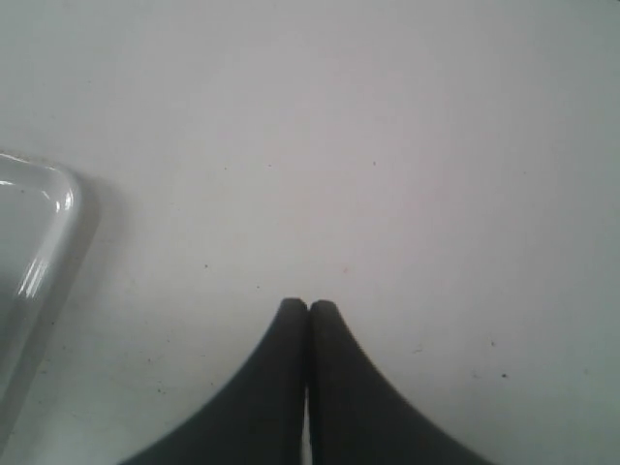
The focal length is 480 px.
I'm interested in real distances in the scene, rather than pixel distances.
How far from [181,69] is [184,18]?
0.04 meters

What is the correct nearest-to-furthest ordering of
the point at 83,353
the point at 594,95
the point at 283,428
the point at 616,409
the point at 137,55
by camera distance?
the point at 283,428
the point at 83,353
the point at 616,409
the point at 137,55
the point at 594,95

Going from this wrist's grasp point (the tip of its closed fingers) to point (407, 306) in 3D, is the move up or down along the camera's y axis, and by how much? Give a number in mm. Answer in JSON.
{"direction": "down", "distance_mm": 27}

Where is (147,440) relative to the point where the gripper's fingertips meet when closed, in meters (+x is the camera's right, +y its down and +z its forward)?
(-0.085, 0.089, 0.137)

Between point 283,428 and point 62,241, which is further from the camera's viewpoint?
point 62,241

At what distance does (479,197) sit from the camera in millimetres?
337

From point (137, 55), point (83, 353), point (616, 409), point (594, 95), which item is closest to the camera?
point (83, 353)

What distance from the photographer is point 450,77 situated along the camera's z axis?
1.218ft

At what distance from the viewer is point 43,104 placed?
31.8cm

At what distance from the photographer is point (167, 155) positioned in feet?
1.04

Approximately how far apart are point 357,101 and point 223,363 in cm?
20.4

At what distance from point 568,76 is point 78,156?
0.37 meters

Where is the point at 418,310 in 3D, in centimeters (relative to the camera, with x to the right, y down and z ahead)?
(6.9, 6.2, 30.2)

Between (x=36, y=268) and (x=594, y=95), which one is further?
(x=594, y=95)

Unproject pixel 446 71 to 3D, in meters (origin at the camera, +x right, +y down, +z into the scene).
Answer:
(0.107, -0.110, 0.373)

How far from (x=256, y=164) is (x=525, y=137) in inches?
7.99

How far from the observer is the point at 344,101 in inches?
13.81

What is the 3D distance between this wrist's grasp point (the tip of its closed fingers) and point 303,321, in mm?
18

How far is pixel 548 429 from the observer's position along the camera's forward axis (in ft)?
0.94

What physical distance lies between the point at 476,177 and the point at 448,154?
0.03 m

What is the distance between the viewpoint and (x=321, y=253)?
1.007 ft

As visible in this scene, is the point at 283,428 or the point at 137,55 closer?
the point at 283,428

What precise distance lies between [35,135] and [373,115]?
0.23 metres

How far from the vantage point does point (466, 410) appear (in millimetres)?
285

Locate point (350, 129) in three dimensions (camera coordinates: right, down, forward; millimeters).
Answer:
(30, -60, 343)

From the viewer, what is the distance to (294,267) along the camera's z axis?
0.30 meters

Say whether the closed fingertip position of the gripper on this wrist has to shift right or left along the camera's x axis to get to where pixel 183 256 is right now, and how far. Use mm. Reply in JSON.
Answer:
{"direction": "left", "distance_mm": 76}
